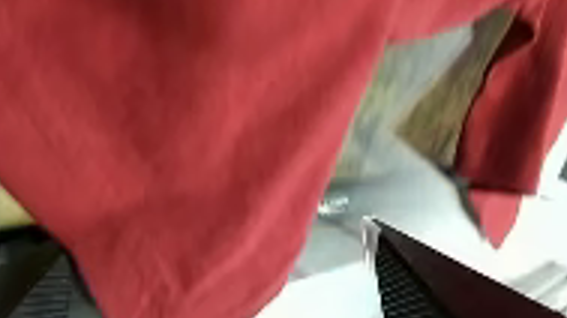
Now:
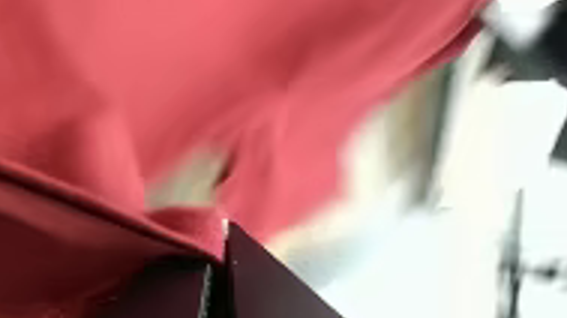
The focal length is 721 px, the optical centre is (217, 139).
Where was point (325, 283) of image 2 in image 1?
[548, 209]
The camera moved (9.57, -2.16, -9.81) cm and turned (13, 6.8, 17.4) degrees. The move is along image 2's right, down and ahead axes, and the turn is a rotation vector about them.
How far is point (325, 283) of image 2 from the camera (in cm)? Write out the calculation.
Same point in image 1: (548, 209)
Lens distortion: small
Corrected for the turn = (548, 209) rotated by (-13, -6.8, -17.4) degrees = (489, 280)
Parallax in x = 489 - 325 = 164 px
Pixels from centre = 489 - 217 = 272 px
Depth = (focal length * move right - pixels from centre * move ahead) / parallax = (721 * 9.57 - 272 * (-9.81)) / 164 = (6899.97 - (-2668.32)) / 164 = 9568.29 / 164 = 58.3 cm
